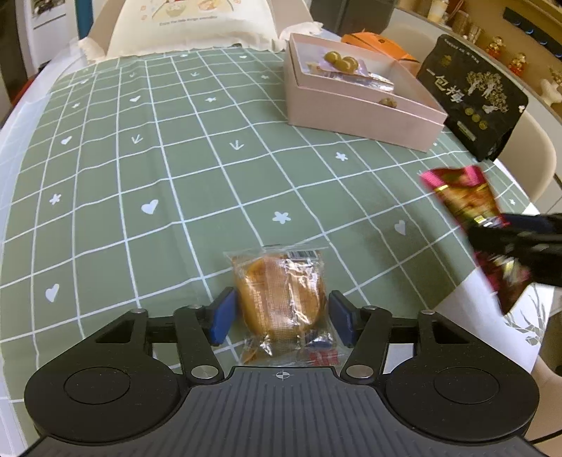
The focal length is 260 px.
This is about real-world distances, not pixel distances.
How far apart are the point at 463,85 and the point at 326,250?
42.7 cm

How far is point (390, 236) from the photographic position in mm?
214

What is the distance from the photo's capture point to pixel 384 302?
0.585ft

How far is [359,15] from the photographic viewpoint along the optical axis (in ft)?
3.83

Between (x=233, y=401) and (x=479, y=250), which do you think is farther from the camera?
(x=479, y=250)

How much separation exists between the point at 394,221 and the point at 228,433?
0.22 m

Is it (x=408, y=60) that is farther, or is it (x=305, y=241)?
(x=408, y=60)

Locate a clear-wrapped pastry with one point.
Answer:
[283, 302]

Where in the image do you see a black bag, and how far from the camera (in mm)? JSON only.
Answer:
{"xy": [474, 95], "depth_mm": 318}

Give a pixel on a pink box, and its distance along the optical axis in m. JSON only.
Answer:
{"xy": [355, 112], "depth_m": 0.263}

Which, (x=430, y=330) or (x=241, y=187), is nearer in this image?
(x=430, y=330)

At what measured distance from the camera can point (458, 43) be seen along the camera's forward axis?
0.30m

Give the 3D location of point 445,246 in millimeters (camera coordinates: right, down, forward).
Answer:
(160, 14, 221)

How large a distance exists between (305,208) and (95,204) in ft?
0.59

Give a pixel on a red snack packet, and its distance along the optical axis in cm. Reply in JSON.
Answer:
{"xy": [471, 225], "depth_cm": 14.6}

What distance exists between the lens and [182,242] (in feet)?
0.58

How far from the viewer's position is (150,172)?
0.683ft

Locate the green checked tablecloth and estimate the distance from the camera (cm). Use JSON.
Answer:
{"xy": [141, 175], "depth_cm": 20.4}

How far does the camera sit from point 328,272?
185 mm

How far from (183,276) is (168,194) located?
7.4 cm

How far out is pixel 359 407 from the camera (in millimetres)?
47

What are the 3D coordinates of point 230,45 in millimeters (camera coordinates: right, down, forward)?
(-101, -367, 413)
